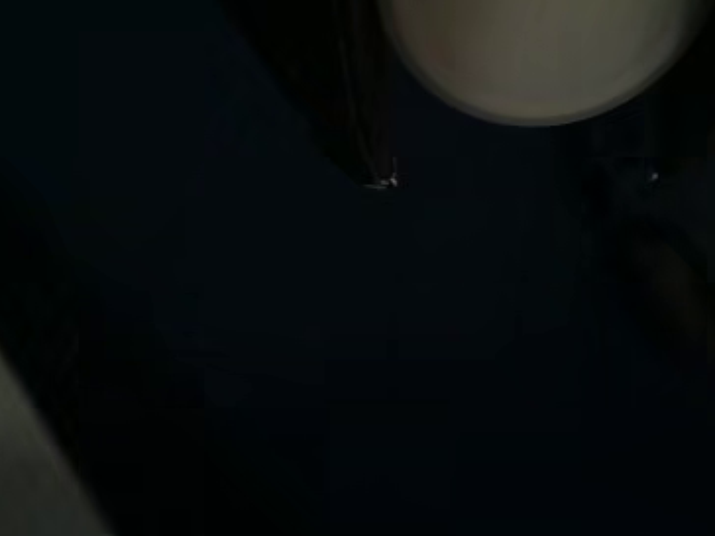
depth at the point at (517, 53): 8.1 centimeters
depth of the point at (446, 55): 8.2 centimeters
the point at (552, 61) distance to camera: 8.2 centimeters
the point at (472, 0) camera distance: 7.7 centimeters
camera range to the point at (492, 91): 8.6 centimeters
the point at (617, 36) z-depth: 7.9 centimeters
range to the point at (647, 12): 7.7 centimeters
